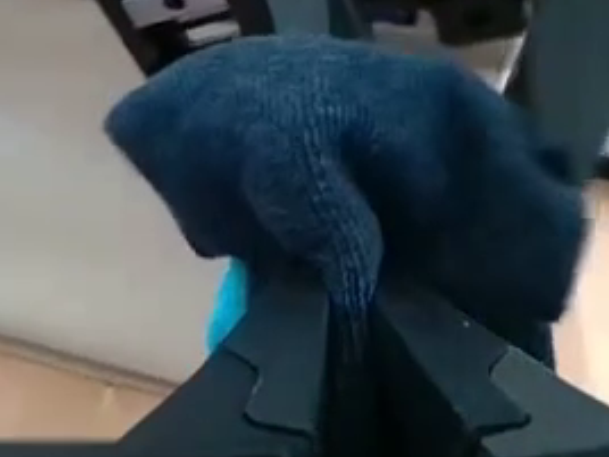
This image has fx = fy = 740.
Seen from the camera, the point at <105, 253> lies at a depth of 12.2 inches.
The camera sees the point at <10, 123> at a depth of 10.9 inches.
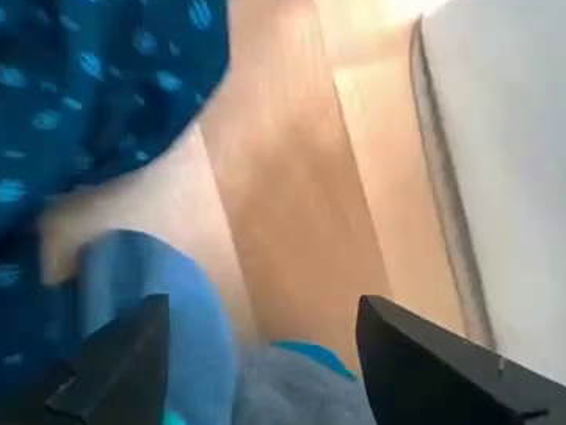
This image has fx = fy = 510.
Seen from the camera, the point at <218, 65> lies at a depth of 5.1 inches.
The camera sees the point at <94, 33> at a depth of 4.2 inches.
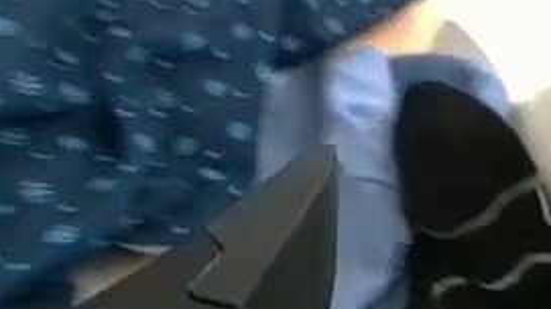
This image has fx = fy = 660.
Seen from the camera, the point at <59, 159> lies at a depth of 6.5 inches.
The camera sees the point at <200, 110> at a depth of 7.4 inches.
